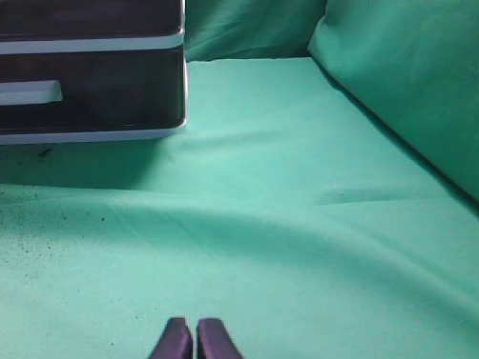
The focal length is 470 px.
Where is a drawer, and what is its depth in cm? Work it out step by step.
Location: (126, 90)
Edges: (32, 54), (36, 133)
Apparent size = sqrt((36 - 32)^2 + (133 - 54)^2) = 79 px
Real size: about 7.8 cm
Depth = focal length * real size / apparent size = 470 * 7.8 / 79 = 46.4 cm
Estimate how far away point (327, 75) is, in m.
0.60
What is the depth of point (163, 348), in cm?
9.6
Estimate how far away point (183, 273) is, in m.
0.32
